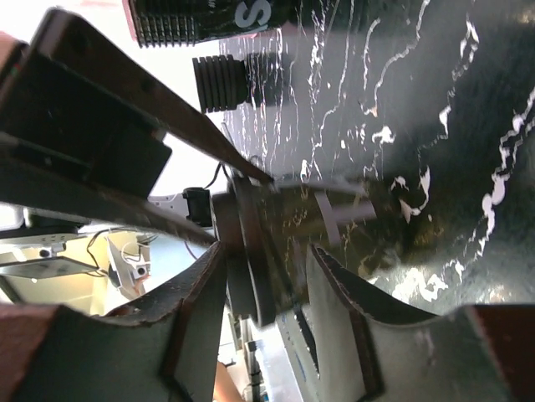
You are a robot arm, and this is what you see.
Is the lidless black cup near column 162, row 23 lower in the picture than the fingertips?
no
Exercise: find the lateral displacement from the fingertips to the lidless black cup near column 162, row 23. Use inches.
3 in left
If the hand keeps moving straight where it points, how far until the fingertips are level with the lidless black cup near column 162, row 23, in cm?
20 cm
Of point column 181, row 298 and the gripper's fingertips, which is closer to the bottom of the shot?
point column 181, row 298
